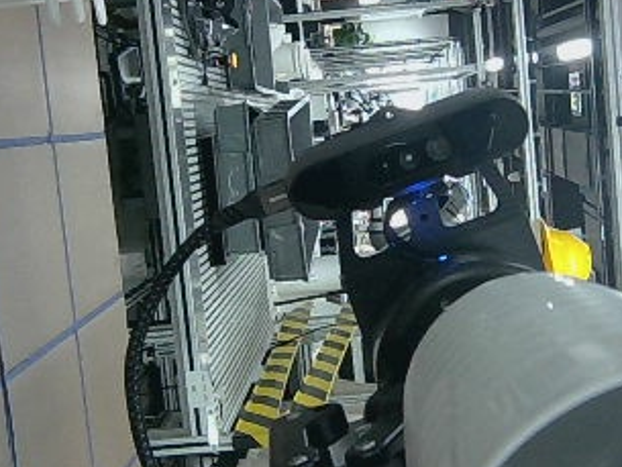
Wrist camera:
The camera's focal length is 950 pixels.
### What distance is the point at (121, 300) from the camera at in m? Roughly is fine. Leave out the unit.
1.4

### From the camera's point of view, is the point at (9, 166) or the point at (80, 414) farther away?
point at (80, 414)

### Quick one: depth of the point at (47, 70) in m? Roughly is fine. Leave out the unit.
1.2

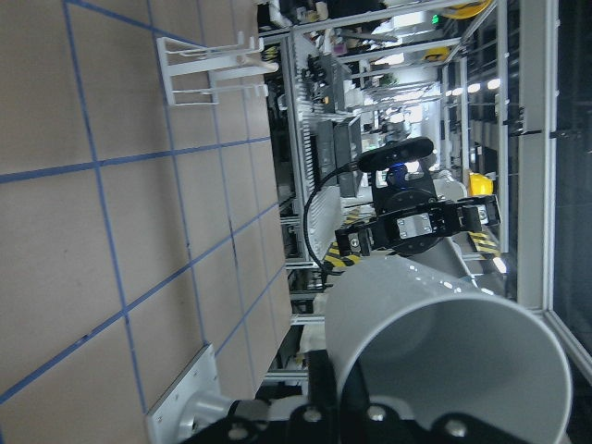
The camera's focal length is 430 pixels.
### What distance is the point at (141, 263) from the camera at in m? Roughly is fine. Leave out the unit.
0.8

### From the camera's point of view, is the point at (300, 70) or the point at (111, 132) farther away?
point at (300, 70)

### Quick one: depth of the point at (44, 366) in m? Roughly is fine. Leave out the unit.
0.5

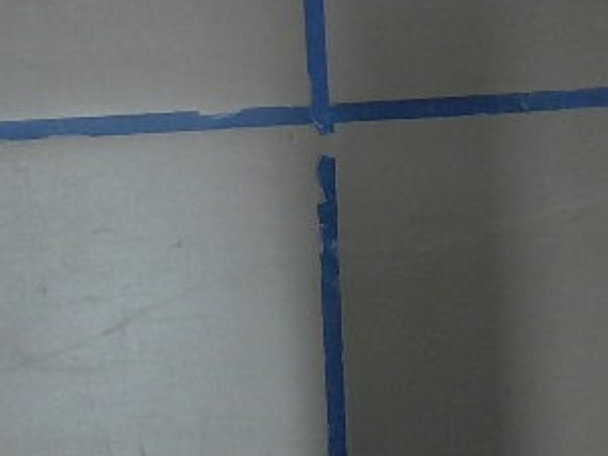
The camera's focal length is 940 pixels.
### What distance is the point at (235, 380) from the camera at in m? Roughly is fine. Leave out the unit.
0.5

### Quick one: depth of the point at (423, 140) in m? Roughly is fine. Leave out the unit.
0.5

